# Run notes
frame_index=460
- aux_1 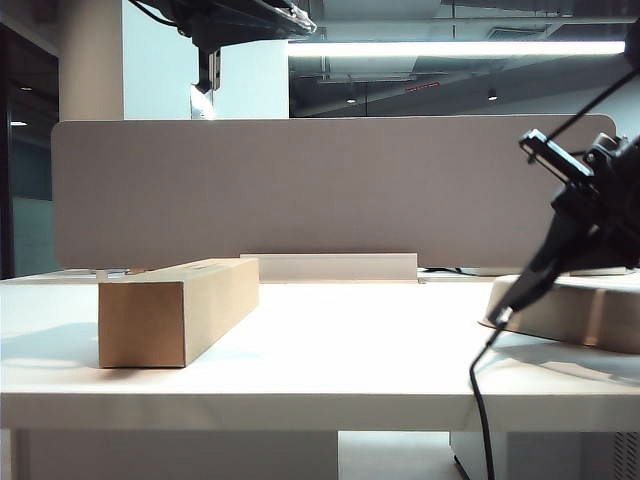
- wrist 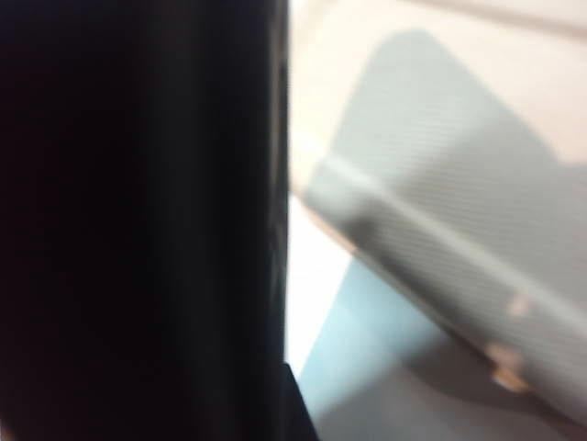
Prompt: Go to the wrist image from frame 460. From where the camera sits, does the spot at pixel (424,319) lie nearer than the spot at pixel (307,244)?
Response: Yes.

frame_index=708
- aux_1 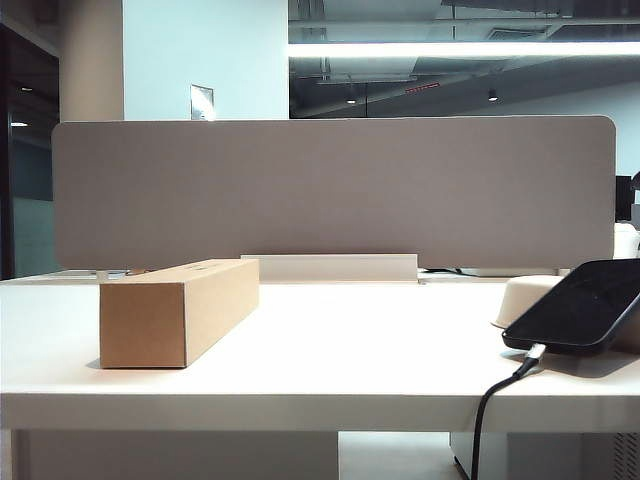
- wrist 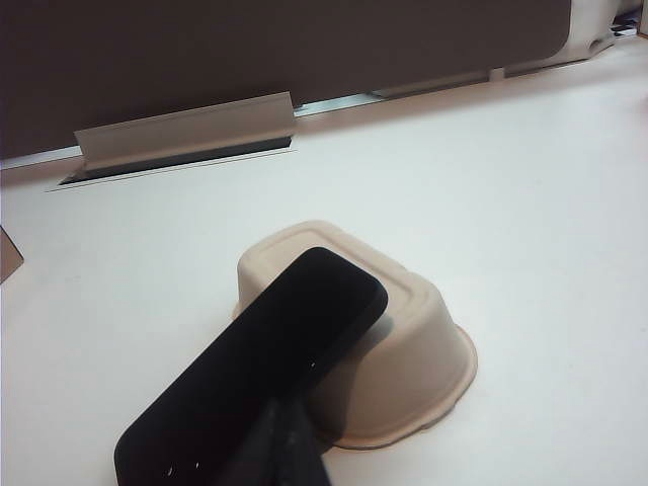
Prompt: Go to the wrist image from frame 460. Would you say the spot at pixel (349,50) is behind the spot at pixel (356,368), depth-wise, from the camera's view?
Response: No.

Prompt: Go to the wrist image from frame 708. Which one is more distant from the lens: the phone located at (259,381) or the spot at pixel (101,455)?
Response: The spot at pixel (101,455).

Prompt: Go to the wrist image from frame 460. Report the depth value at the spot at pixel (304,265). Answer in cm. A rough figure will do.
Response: About 19 centimetres.

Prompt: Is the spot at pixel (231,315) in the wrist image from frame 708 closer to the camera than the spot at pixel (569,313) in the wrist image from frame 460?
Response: No.

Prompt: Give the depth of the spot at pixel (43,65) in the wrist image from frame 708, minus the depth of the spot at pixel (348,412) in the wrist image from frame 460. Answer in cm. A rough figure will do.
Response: 57 centimetres.

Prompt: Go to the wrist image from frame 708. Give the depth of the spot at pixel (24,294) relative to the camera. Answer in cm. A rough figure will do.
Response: About 45 centimetres.

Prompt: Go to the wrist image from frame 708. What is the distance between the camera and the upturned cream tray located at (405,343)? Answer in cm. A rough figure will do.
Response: About 24 centimetres.

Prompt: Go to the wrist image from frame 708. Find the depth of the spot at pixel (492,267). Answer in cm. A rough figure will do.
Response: About 35 centimetres.

